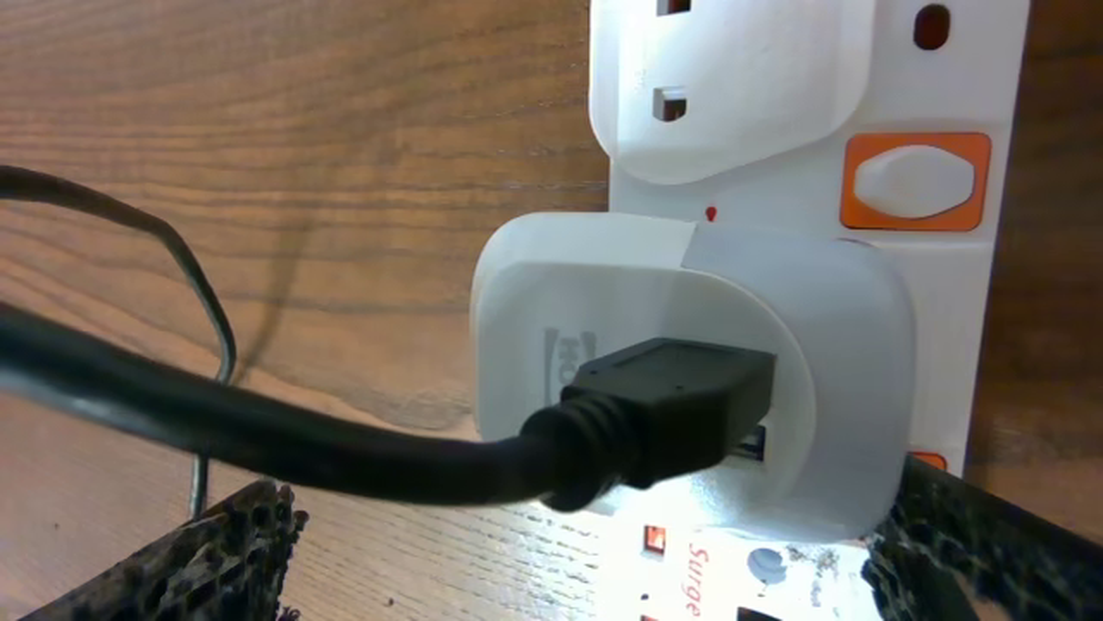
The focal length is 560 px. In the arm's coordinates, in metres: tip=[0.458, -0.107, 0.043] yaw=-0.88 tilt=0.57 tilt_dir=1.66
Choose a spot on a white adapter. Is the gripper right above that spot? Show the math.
White adapter: at (595, 282)
Where the gripper would land: (647, 422)
Offset right in the image ≈ 0.011 m, after correcting for the viewing angle (in raw pixels, the point is left of the landing spot)
Offset up in the image ≈ 0.040 m
Image right, in the arm's axes = (cos(yaw), sin(yaw)) = (cos(-0.88), sin(-0.88)) = (0.637, -0.771)
Image up, in the arm's axes = (-sin(yaw), cos(yaw)) = (0.771, 0.637)
Move = offset right × image right + offset up × image up = 0.011 × (0.637, -0.771) + 0.040 × (0.771, 0.637) = (0.038, 0.017) m
Target = tip + move = (0.458, -0.107) + (0.038, 0.017) = (0.496, -0.090) m
Length of the move = √(0.038² + 0.017²) = 0.042 m
Lined up (within 0.02 m)? 0.042 ≥ 0.02, so no
